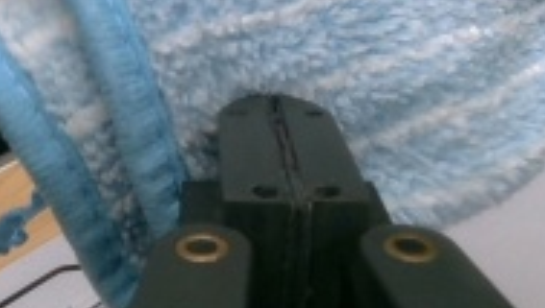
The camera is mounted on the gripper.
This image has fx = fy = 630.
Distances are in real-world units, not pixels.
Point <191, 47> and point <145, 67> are 1 cm apart.
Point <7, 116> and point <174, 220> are 3 cm apart.
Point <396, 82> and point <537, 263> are 34 cm apart.
